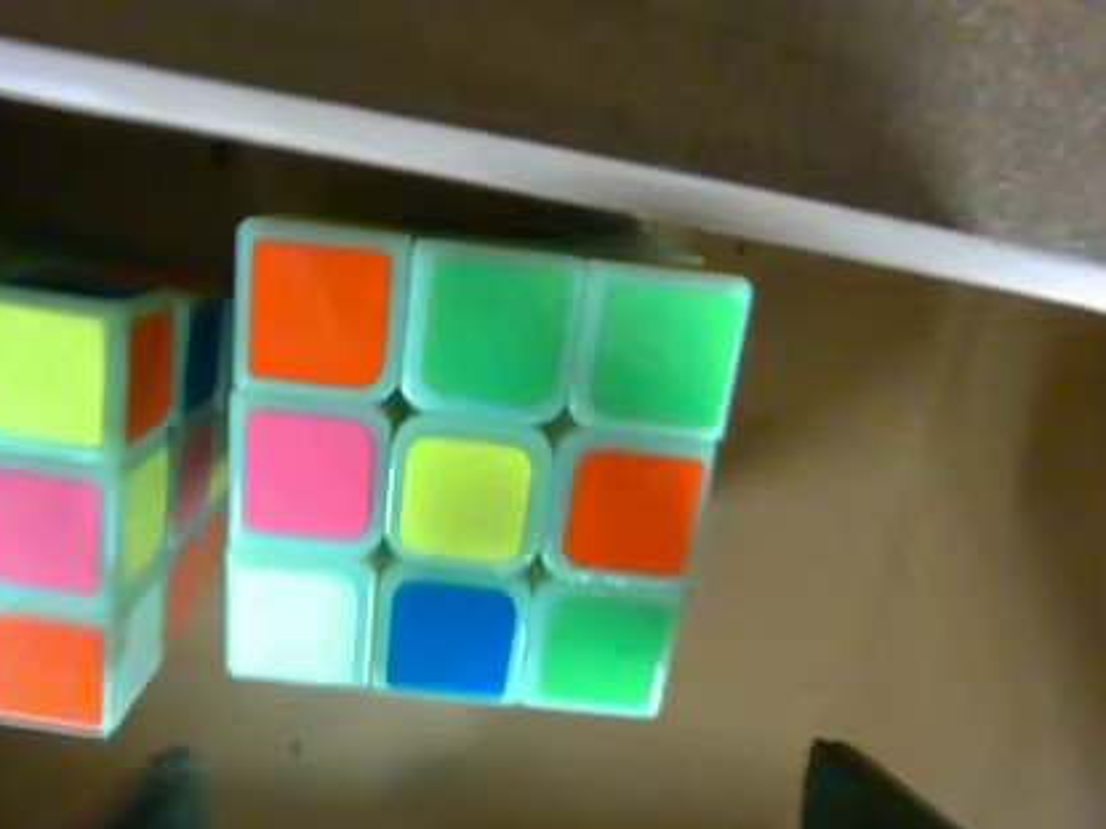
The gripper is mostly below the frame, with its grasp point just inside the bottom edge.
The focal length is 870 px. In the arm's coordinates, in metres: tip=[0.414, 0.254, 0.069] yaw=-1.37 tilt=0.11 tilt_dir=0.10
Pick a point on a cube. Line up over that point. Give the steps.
Cube: at (662, 315)
Where the gripper would land: (477, 699)
Error right in the image ~ 0.020 m
Error up in the image ~ 0.050 m
Image right, in the arm's axes = (cos(yaw), sin(yaw)) = (cos(-1.37), sin(-1.37)) = (0.199, -0.980)
Image up, in the arm's axes = (-sin(yaw), cos(yaw)) = (0.980, 0.199)
Move = error right * image right + error up * image up = 0.020 * (0.199, -0.980) + 0.050 * (0.980, 0.199) = (0.053, -0.010) m
Target = tip + move = (0.414, 0.254) + (0.053, -0.010) = (0.467, 0.244) m
Distance to move = sqrt(0.053**2 + (-0.010)**2) = 0.054 m
Lined up to begin with (within 0.02 m)? 0.054 >= 0.02, so no
